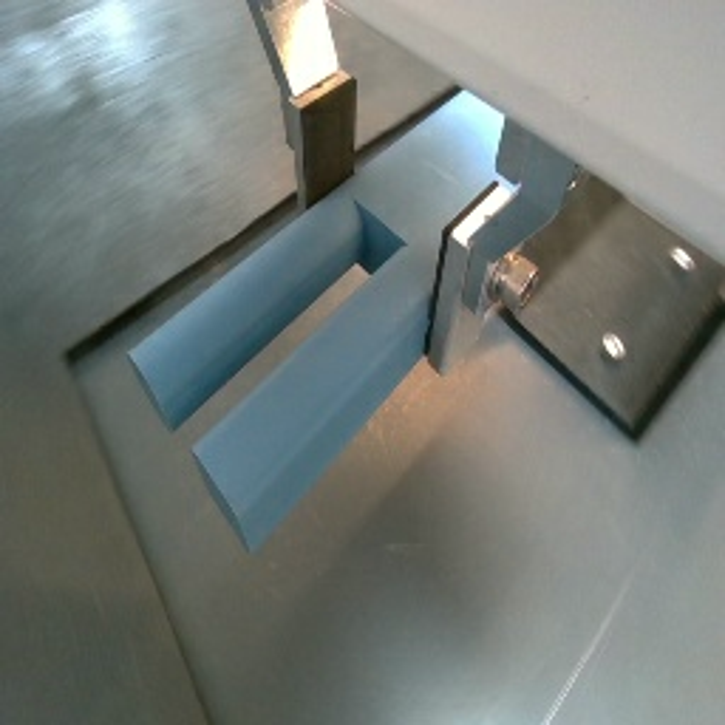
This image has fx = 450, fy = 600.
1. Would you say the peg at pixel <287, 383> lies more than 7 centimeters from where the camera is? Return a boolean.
true
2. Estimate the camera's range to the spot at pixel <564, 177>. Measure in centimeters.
around 9.7 centimeters
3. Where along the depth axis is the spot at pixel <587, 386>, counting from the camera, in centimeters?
around 22.9 centimeters
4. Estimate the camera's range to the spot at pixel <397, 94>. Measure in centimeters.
around 33.7 centimeters
